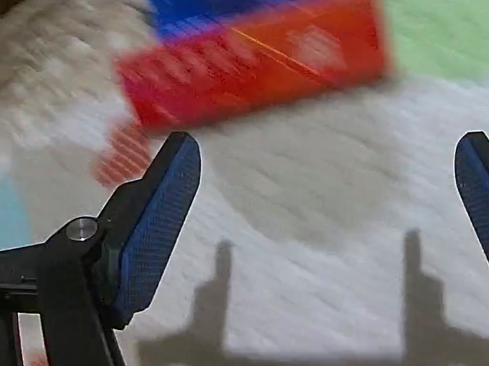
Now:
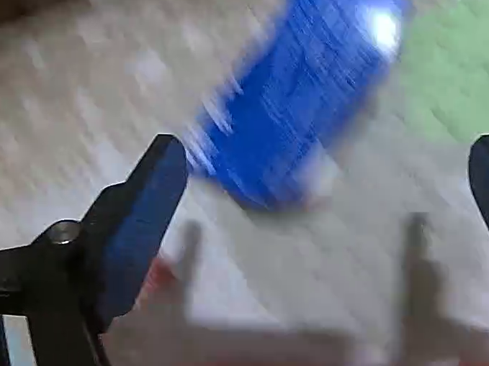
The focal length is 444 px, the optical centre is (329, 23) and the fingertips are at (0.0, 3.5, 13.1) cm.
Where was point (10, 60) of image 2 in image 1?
[64, 9]
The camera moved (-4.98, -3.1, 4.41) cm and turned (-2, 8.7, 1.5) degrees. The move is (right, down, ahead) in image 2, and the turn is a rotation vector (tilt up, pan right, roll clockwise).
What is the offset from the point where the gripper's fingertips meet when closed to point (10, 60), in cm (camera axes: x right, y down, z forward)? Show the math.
In image 1: (64, 9)
Lens distortion: too large to triangulate
Estimated depth ≈ 17.7 cm
Right of the camera ≈ -15.7 cm
Down from the camera ≈ 1.8 cm
From the fingertips = (right, down, depth) − fingertips = (-15.7, 1.8, 17.7) − (0.0, 3.5, 13.1) = (-15.7, -1.7, 4.6) cm
Between the fingers? no
